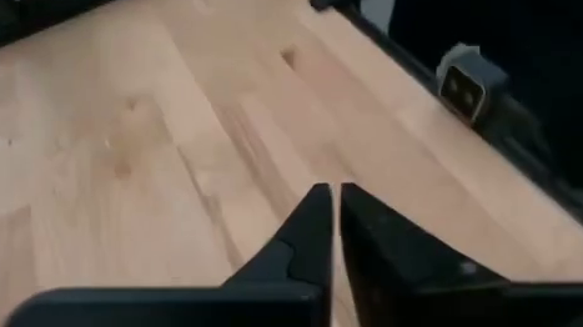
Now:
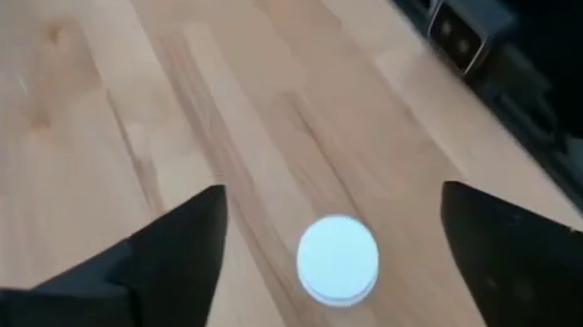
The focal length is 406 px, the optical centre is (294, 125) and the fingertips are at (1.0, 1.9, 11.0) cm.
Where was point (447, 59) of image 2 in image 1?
[457, 112]
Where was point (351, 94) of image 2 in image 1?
[381, 142]
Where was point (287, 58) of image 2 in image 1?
[326, 116]
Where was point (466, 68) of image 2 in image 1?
[473, 116]
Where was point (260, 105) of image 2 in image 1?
[306, 153]
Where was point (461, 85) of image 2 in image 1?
[471, 132]
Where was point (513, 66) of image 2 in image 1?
[511, 111]
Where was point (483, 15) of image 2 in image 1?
[482, 73]
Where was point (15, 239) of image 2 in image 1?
[105, 265]
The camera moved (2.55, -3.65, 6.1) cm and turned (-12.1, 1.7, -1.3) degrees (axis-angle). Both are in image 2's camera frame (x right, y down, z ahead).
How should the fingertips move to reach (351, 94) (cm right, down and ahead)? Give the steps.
Same point in image 1: (381, 142)
Lens distortion: small
Without the rotation = (381, 142) rotated by (12.1, -1.7, 1.3) degrees = (370, 58)
Parallax in y = 58 − 94 = -36 px
Pixels from centre = 58 − 125 = -67 px
Depth = (focal length × move down − pixels from centre × move ahead) / parallax = (406 × (-3.65) − (-67) × 6.1) / (-36) = (-1481.9 − (-408.7)) / (-36) = -1073.2 / (-36) = 29.8 cm
Right of the camera = (x − centre x) × depth / focal length = (351 − 294) × 29.8 / 406 = 4.2 cm
Down from the camera = (y − centre y) × depth / focal length = (94 − 125) × 29.8 / 406 = -2.3 cm
Offset = (right, down, depth) − fingertips = (4.2, -2.3, 29.8) − (1.0, 1.9, 11.0) = (3.2, -4.2, 18.8) cm
If I closed now, would that point be between the fingertips? no
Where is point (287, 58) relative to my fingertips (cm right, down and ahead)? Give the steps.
Same point in image 1: (326, 116)
Lens distortion: small
Without the rotation = (326, 116) rotated by (12.1, -1.7, 1.3) degrees = (316, 29)
Parallax in x = 316 − 287 = 29 px
Pixels from centre = 316 − 294 = 22 px
Depth = (focal length × move right − pixels from centre × move ahead) / parallax = (406 × 2.55 − 22 × 6.1) / 29 = (1035.3 − 134.2) / 29 = 901.1 / 29 = 31.1 cm
Right of the camera = (x − centre x) × depth / focal length = (287 − 294) × 31.1 / 406 = -0.5 cm
Down from the camera = (y − centre y) × depth / focal length = (58 − 125) × 31.1 / 406 = -5.1 cm
Offset = (right, down, depth) − fingertips = (-0.5, -5.1, 31.1) − (1.0, 1.9, 11.0) = (-1.5, -7.0, 20.1) cm
If I closed now, would that point be between the fingertips? no
